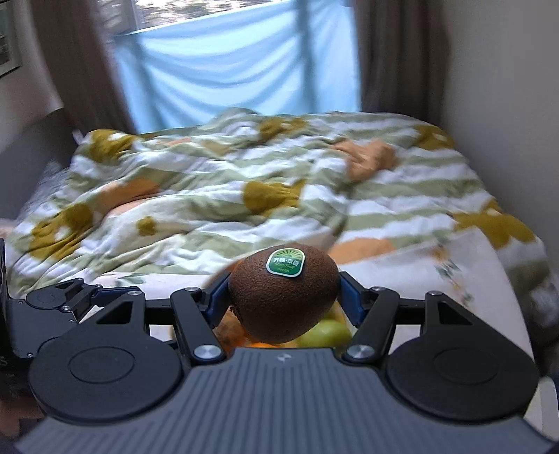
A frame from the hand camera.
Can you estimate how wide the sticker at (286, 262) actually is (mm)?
The sticker at (286, 262): about 16 millimetres.
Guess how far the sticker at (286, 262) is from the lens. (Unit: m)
0.118 metres, roughly.
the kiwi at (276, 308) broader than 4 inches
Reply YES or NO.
NO
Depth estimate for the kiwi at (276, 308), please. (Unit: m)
It's 0.108 metres away.
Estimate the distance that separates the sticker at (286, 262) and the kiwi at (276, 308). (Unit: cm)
2.2 centimetres or so.
